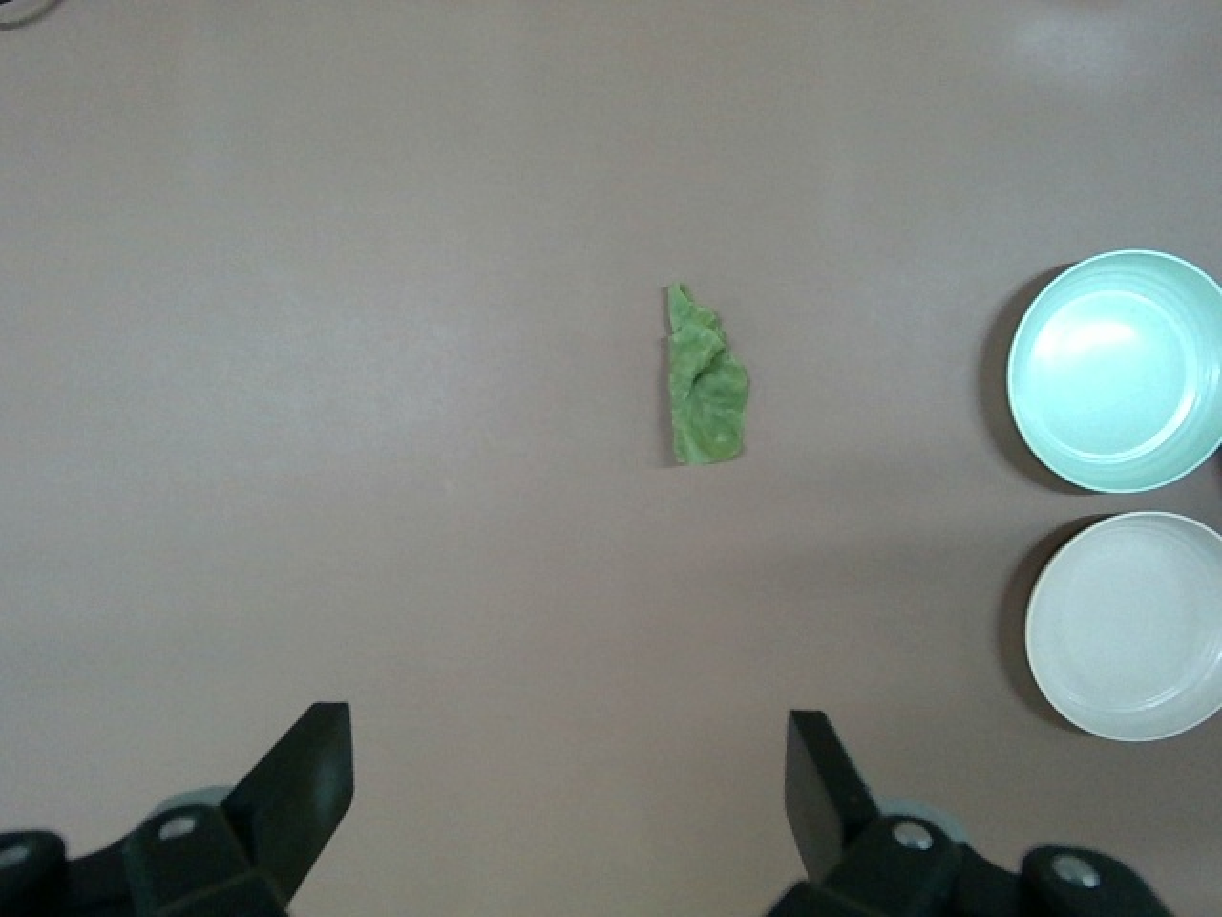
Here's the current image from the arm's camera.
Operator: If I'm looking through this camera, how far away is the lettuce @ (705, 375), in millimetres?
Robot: That's 612 millimetres.
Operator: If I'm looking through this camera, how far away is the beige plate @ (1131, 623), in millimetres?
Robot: That's 634 millimetres.
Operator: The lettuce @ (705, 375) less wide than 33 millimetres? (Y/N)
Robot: N.
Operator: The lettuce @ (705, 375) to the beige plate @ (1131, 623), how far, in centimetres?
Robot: roughly 42.8 centimetres
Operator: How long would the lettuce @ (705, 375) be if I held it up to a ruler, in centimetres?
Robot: Estimated 12.7 centimetres.
